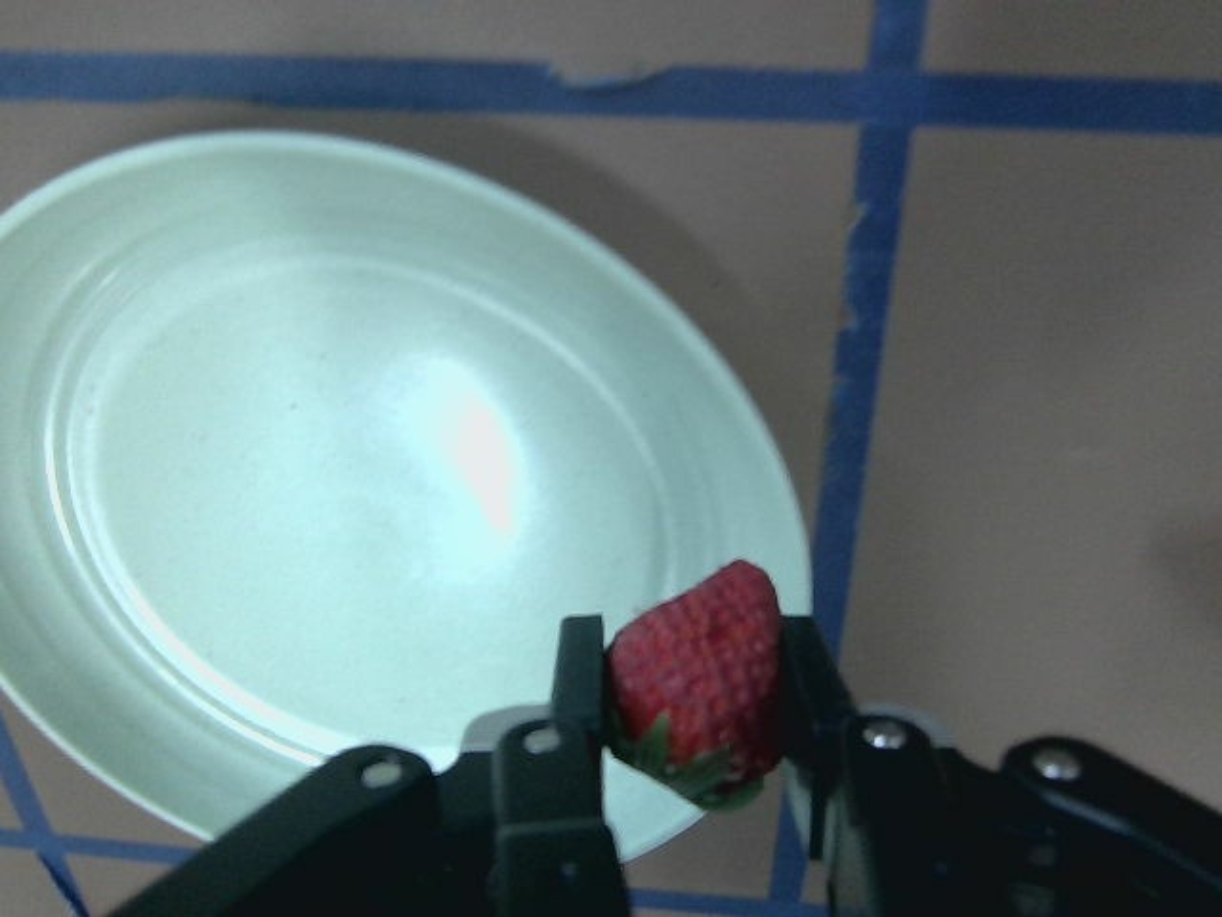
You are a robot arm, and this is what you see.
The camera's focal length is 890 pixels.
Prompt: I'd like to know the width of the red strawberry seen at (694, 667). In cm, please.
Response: About 2.5 centimetres.

